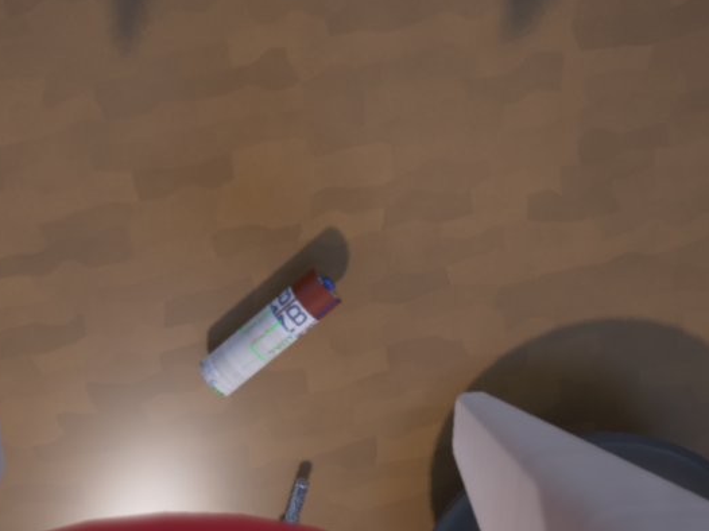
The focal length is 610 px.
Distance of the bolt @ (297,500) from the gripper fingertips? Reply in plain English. approx 10.5 centimetres
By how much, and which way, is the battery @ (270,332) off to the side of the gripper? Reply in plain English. Maybe 0.9 centimetres to the right.
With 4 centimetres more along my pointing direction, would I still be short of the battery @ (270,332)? Yep.
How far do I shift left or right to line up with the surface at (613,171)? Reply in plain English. Maybe 12.0 centimetres to the right.
